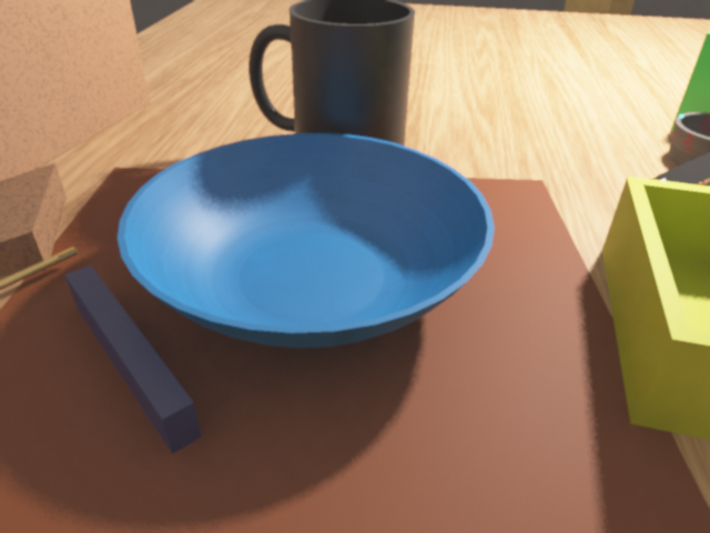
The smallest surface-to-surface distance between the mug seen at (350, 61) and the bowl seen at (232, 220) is 0.8 cm.
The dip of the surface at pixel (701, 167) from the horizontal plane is 41 deg.
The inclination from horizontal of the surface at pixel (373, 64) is 90 deg.
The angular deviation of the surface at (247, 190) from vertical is 43 deg.
